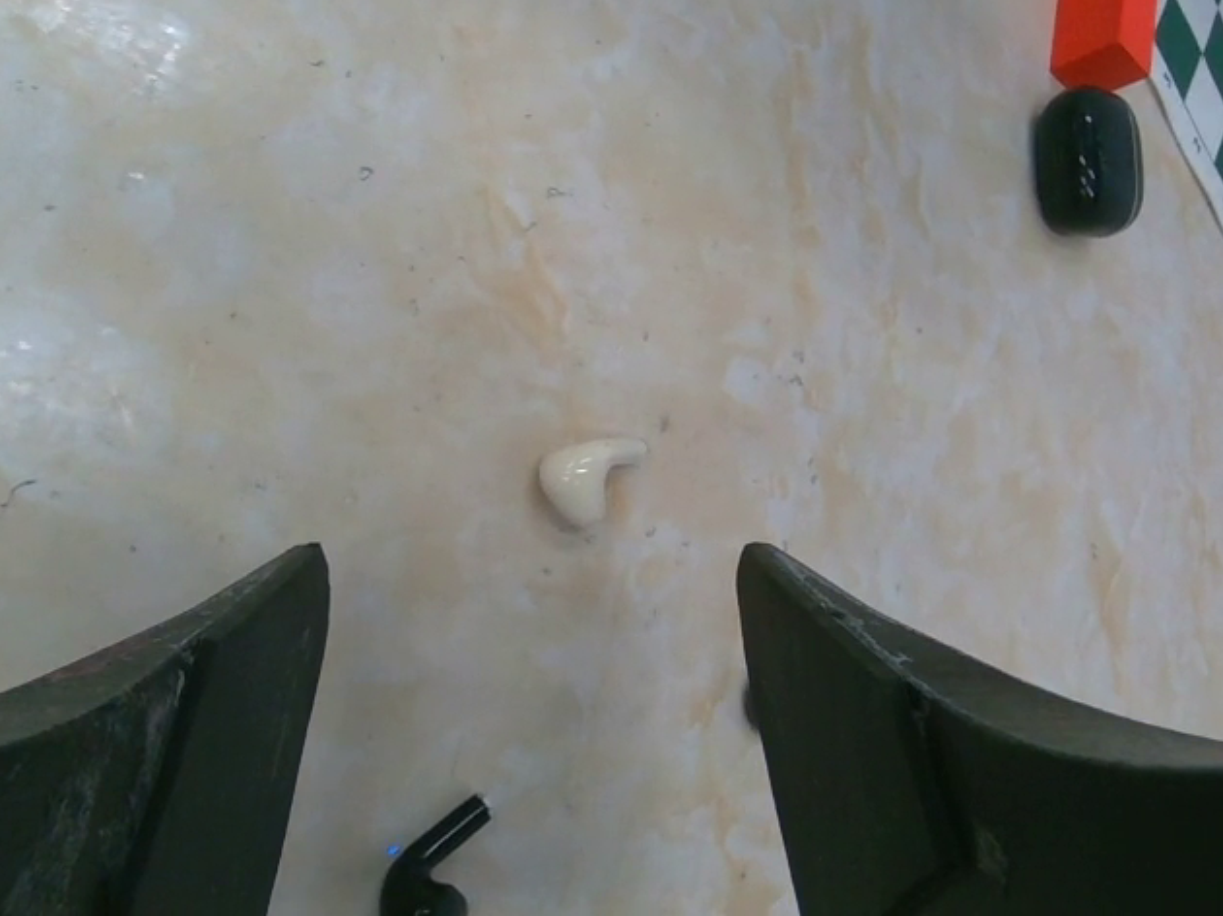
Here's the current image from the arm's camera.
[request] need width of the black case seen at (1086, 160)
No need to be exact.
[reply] 4 centimetres
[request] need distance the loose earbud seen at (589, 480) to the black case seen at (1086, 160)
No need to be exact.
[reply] 24 centimetres
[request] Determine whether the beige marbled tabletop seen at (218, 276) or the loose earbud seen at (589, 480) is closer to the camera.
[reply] the beige marbled tabletop
